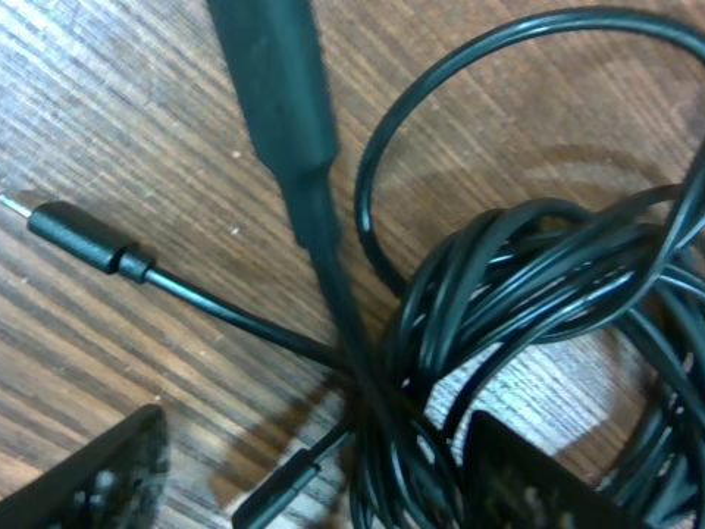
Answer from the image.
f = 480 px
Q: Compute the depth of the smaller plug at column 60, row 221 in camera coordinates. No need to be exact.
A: From where the picture was taken, the smaller plug at column 60, row 221 is about 8 centimeters away.
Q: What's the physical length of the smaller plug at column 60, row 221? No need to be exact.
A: Based on the photo, the length of the smaller plug at column 60, row 221 is estimated at 3 centimeters.
